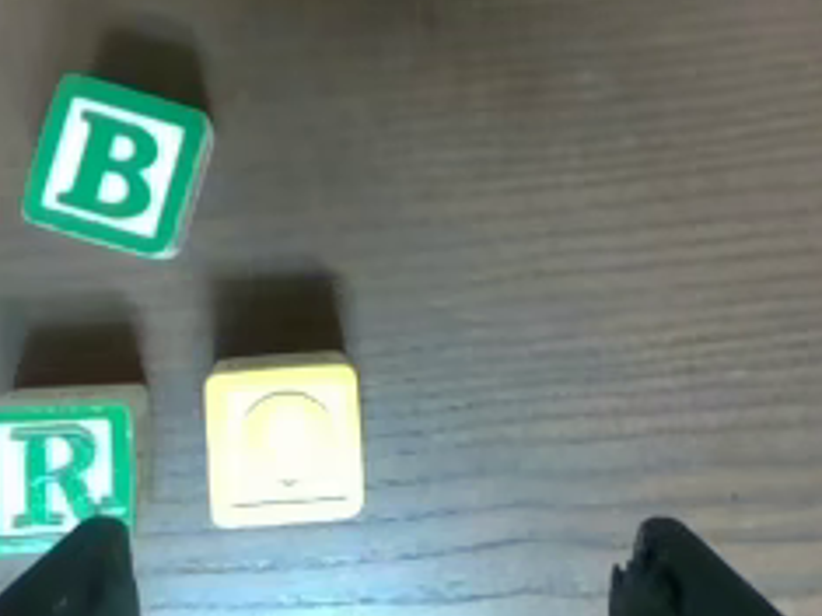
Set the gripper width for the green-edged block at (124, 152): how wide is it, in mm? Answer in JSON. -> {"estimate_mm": 32}
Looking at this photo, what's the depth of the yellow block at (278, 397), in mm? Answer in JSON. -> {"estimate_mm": 221}
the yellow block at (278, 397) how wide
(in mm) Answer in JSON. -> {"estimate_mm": 30}
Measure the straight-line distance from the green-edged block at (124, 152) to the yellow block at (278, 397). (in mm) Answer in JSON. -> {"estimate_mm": 56}
